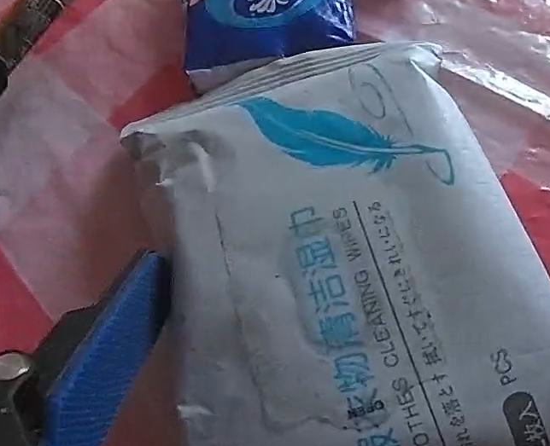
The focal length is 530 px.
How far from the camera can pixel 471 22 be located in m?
0.158

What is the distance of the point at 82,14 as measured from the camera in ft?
0.660

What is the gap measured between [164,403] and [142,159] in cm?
6.1

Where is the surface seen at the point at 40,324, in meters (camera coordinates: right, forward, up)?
(-0.068, 0.139, -0.031)

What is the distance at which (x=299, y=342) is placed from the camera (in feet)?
0.329

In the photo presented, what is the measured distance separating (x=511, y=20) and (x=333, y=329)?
12.5 cm

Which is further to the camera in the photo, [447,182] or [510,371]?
[447,182]

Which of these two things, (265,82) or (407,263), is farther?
(265,82)

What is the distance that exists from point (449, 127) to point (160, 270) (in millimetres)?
73

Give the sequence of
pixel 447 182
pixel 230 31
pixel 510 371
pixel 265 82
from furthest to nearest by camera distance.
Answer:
pixel 230 31
pixel 265 82
pixel 447 182
pixel 510 371

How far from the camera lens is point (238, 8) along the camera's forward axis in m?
0.158

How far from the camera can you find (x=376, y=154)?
113mm

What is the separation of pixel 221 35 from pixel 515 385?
12.8 cm

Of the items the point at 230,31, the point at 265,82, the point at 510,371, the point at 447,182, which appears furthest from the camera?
the point at 230,31

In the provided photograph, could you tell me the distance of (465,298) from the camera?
9.5 cm

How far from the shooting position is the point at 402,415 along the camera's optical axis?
3.49 inches

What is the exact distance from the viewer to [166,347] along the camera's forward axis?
0.422ft

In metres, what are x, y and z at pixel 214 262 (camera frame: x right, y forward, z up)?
(-0.013, 0.111, -0.008)

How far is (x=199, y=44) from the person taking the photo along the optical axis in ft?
0.518

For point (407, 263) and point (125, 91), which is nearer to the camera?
point (407, 263)

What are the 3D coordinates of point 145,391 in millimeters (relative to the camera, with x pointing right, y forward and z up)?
(-33, 125, -43)

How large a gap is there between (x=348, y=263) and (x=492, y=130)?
0.218ft

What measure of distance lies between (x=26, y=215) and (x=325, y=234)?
0.104m
